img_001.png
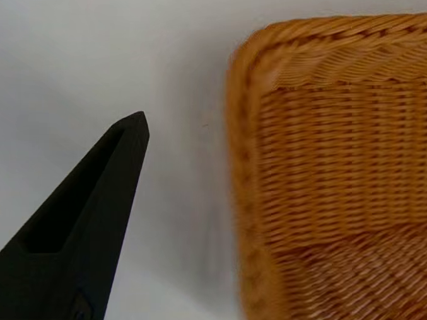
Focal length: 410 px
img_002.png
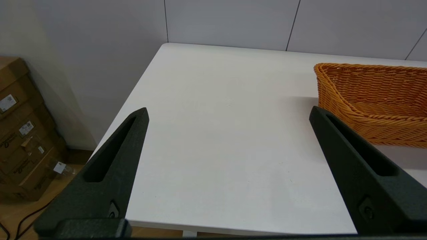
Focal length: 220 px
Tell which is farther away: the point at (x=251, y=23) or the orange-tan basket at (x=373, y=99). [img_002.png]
the point at (x=251, y=23)
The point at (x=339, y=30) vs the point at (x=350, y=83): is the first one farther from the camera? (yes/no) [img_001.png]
no
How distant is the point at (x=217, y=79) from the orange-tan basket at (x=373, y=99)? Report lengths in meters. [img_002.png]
0.368 m
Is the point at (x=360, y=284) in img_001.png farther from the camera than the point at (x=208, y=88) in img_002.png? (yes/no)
no
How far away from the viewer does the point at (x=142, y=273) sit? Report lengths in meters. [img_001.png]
0.285 m
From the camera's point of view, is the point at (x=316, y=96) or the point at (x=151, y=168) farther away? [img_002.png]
the point at (x=316, y=96)
